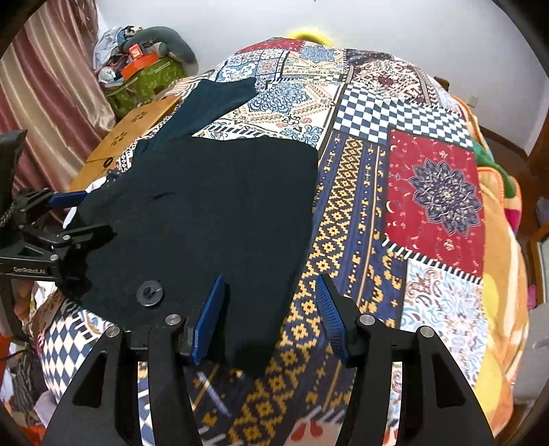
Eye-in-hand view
[request] Please report the distance between the lens and the black button seen at column 150, row 292. Round it.
[reply] 5 inches.
[request] Distance between the point at column 106, row 101 and the black button seen at column 150, row 292 please
Round it.
[reply] 76 inches.
[request] Distance between the point at column 179, row 228 and the point at column 286, row 238 please
Round it.
[reply] 3 inches.
[request] Please tell me whether the point at column 153, row 242 or the point at column 338, row 343 is farther from the camera.
[reply] The point at column 153, row 242.
[request] Report the depth value at the point at column 307, row 349. Round it.
[reply] 5 inches.
[request] What is the Euclidean distance between the point at column 307, row 349 and the point at column 386, row 198? Round it.
[reply] 7 inches.
